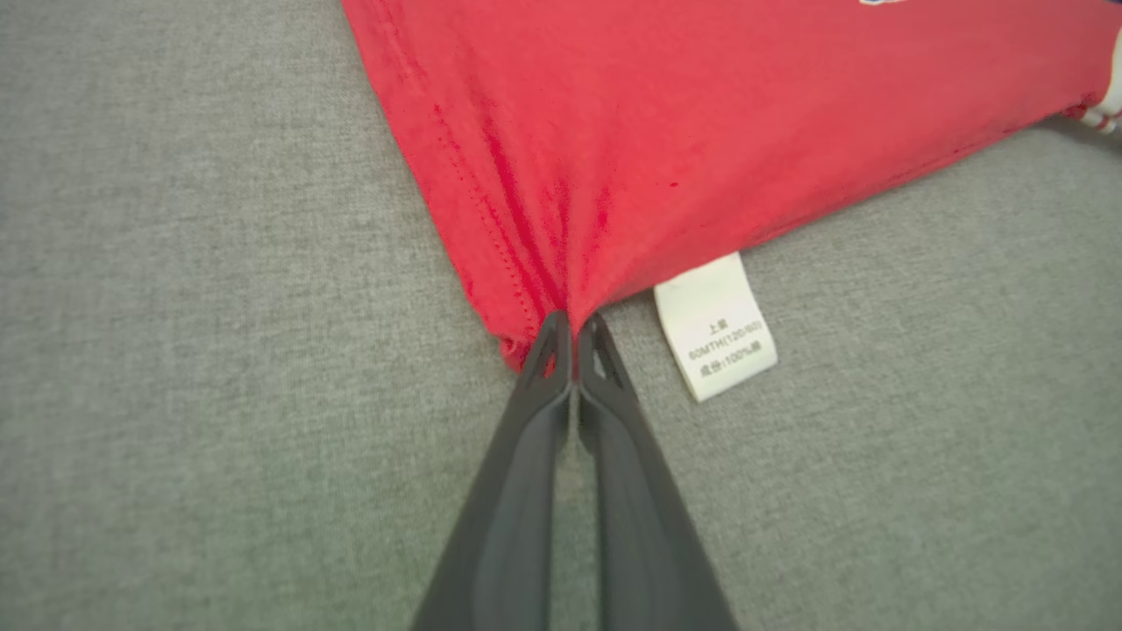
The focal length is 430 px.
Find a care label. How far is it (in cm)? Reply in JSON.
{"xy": [722, 344], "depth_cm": 10.7}
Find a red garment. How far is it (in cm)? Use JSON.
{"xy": [633, 132], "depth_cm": 13.1}
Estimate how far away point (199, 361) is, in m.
0.093
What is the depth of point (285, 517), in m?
0.085
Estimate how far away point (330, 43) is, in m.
0.135
